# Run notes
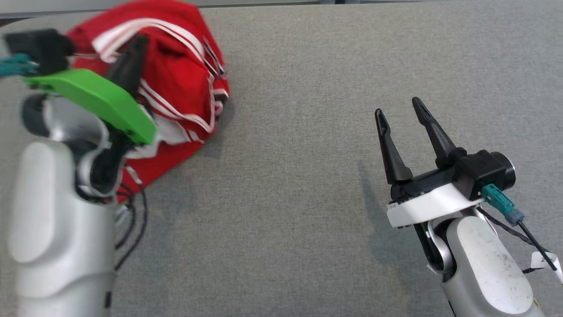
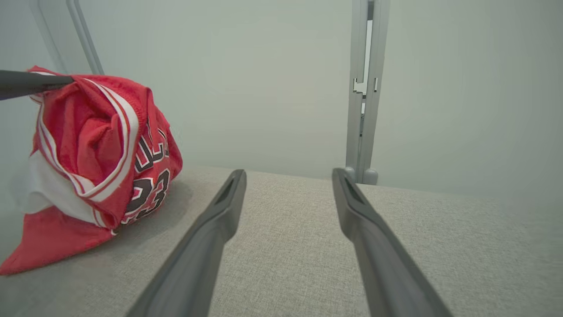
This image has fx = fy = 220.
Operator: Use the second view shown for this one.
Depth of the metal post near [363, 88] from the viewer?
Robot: approximately 53.8 cm
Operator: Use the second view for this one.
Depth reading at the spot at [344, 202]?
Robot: approximately 8.4 cm
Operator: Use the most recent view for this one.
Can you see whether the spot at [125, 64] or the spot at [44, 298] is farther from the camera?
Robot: the spot at [125, 64]
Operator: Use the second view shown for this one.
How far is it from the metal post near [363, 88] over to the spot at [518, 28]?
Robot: approximately 30.4 cm
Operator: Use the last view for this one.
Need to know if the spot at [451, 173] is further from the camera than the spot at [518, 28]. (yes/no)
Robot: yes
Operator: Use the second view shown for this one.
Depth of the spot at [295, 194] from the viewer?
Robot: approximately 33.9 cm
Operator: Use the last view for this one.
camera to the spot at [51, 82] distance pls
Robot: approximately 20.1 cm
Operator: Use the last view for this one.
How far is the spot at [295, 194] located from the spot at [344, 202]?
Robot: approximately 25.8 cm
